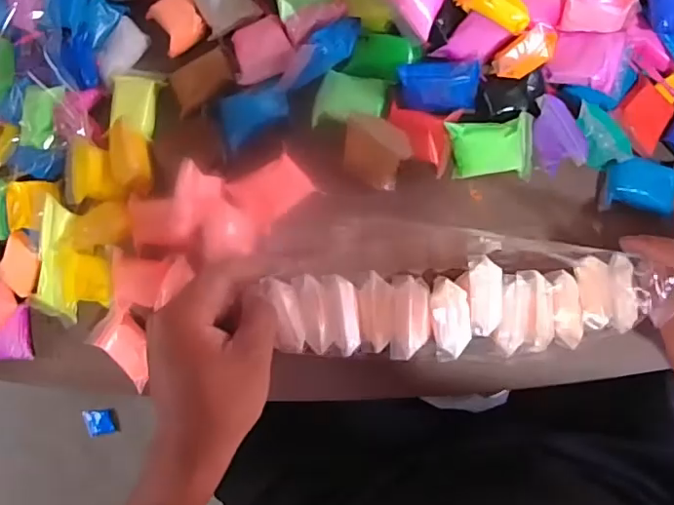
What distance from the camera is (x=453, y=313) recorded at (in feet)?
1.26

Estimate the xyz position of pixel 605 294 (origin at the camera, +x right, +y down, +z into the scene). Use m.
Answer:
(0.178, 0.032, 0.373)

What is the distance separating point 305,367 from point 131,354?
0.15 m

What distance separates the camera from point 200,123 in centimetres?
46.1

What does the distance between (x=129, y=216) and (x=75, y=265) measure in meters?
0.06

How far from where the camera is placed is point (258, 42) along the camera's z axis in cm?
45.4

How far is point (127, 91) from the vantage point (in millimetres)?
469

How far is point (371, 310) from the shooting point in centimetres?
40.2

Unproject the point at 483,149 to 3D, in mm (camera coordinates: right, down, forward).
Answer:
(106, -73, 418)

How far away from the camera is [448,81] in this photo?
412 mm

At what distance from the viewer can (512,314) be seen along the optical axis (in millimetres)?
384

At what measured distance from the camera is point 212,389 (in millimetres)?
346

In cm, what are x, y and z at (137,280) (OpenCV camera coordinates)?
(-15.9, 2.5, 45.9)

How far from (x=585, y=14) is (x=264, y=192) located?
0.28 m

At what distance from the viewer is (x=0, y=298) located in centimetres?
47.7
